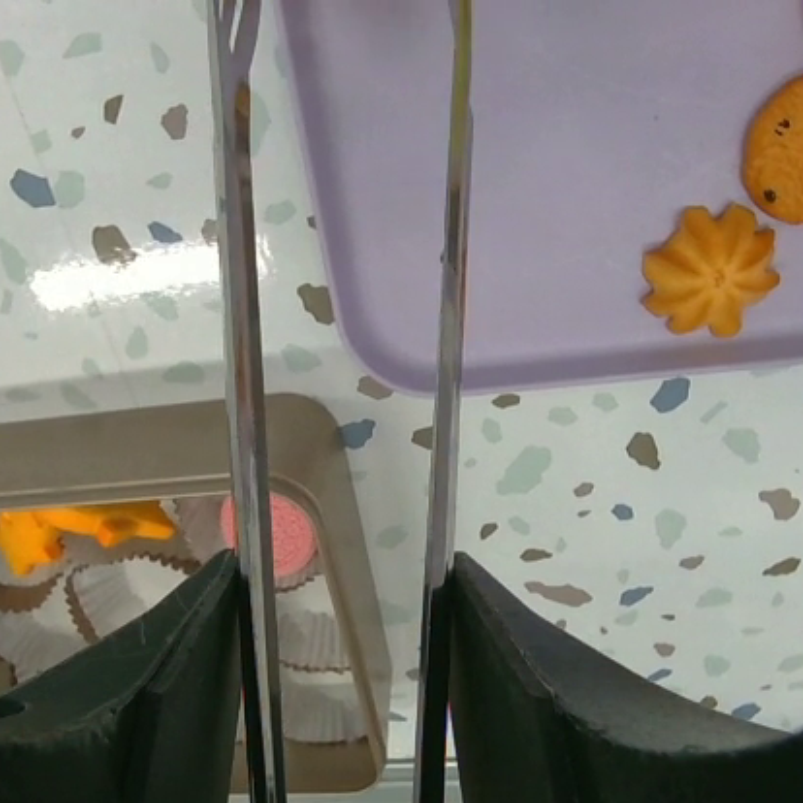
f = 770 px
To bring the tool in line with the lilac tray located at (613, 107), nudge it right.
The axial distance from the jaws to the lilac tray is 6 inches.
